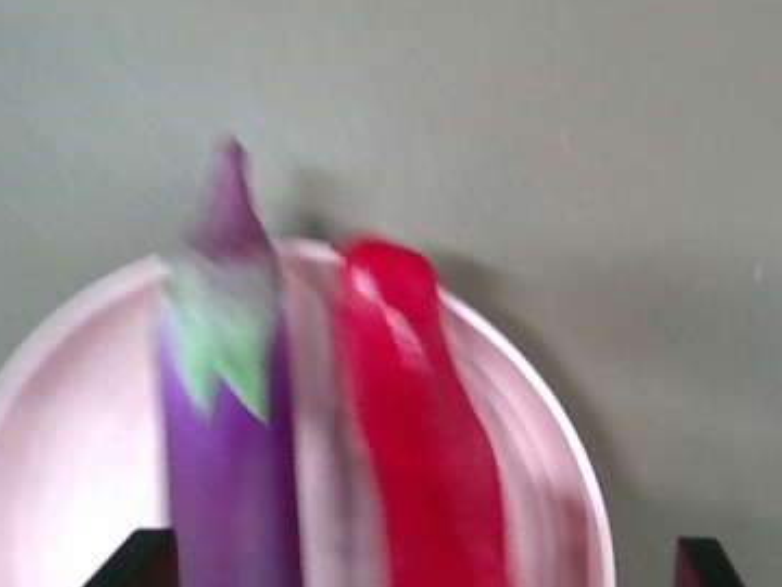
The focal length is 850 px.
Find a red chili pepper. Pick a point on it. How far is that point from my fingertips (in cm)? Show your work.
Where the fingertips would meet: at (427, 584), depth ≈ 16.4 cm
Red chili pepper: at (413, 418), depth ≈ 21.3 cm
Ahead = object depth − fingertip depth = 21.3 − 16.4 = 4.9 cm
Right of the fingertips ≈ -0.7 cm
Down from the fingertips ≈ -2.4 cm
Straight-line distance = √(ahead² + right² + down²) = √(4.9² + (-0.7)² + (-2.4)²) = 5.5 cm
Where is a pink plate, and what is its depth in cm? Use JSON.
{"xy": [55, 475], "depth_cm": 26.4}
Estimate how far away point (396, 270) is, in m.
0.21
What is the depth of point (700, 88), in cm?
25.8
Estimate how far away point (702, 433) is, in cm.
26.2
